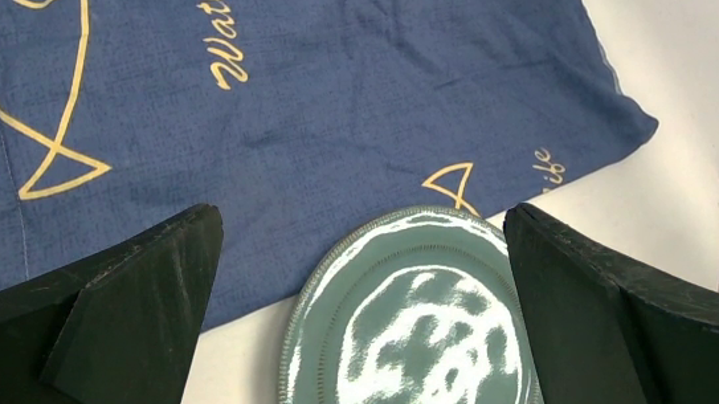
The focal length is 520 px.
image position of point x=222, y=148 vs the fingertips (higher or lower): higher
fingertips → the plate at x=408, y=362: 229mm
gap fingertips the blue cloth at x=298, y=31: 243mm
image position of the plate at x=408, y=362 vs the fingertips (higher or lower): lower
